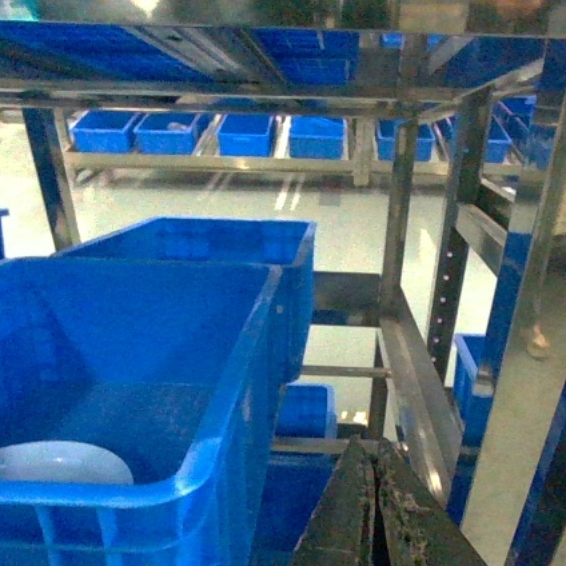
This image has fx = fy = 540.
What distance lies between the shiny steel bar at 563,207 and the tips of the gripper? 0.193 metres
